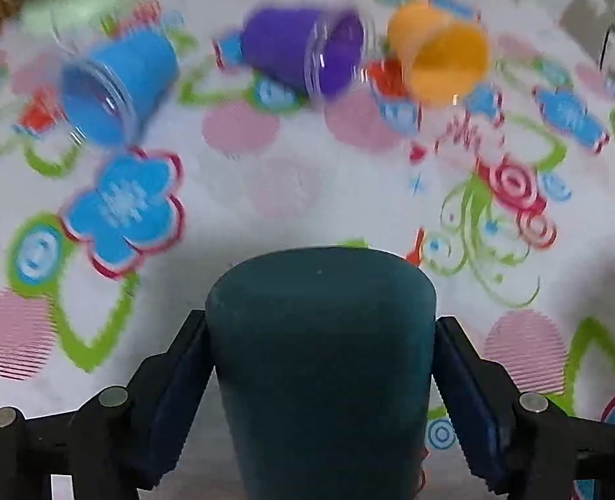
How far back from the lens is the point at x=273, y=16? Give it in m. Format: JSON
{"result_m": 0.246}

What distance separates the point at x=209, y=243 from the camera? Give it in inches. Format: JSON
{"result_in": 8.9}

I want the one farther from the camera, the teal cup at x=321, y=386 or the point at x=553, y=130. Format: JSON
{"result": "point at x=553, y=130"}

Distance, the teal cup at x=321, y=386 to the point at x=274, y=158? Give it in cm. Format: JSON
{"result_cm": 18.8}

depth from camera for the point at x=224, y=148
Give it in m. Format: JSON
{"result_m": 0.258}

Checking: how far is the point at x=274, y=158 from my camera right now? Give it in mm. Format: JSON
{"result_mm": 255}

